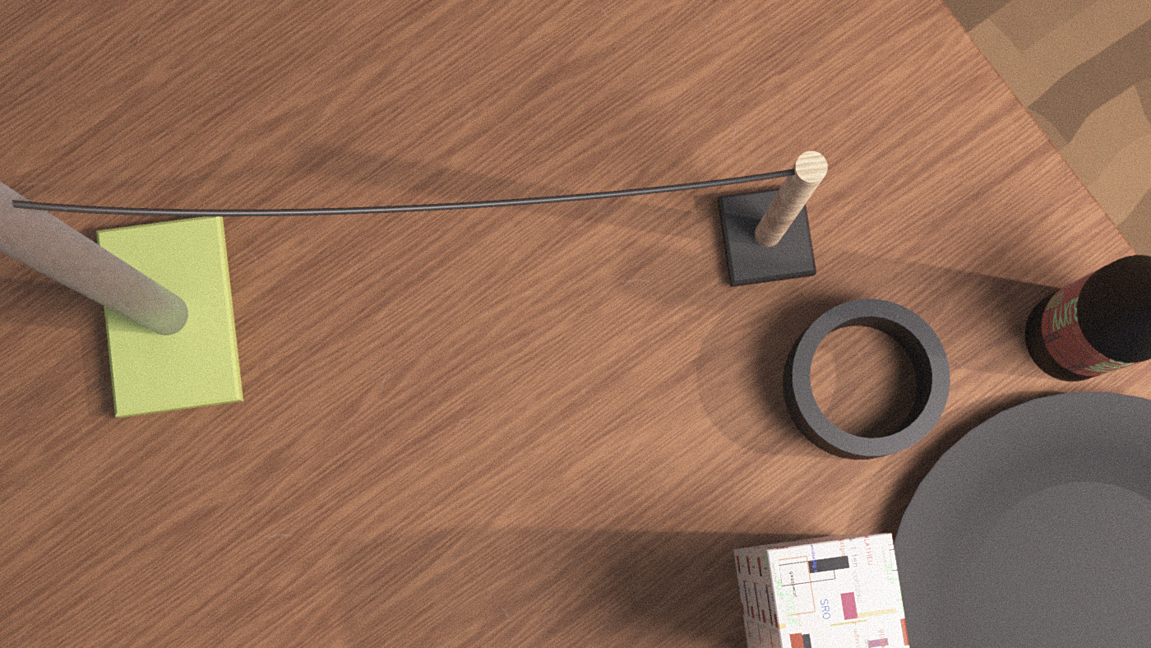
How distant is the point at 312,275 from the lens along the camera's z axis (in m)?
1.123

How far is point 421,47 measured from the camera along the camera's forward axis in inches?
45.00

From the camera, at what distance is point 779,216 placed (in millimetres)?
1016

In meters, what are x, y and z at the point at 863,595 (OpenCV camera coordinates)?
(0.153, 0.144, 0.915)

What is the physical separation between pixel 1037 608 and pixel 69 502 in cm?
62.0

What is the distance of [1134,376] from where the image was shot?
1118mm

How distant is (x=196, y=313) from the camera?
3.623 feet

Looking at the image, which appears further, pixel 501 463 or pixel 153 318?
pixel 501 463

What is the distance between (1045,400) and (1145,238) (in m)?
1.069

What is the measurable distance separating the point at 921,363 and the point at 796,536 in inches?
5.35

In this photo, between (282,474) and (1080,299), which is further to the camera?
(282,474)

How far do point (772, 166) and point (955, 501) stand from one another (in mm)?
246

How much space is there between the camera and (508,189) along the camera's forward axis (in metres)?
1.131

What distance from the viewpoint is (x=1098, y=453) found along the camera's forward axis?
110.0 centimetres

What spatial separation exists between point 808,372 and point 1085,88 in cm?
117.6

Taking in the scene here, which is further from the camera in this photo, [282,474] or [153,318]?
[282,474]

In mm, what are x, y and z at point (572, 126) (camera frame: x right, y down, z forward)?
(-2, -130, 1137)

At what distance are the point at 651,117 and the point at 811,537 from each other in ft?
0.961

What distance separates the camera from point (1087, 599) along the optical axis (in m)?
1.093

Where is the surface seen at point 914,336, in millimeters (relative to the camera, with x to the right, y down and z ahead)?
(211, 8, 1074)

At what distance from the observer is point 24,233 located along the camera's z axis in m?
0.777
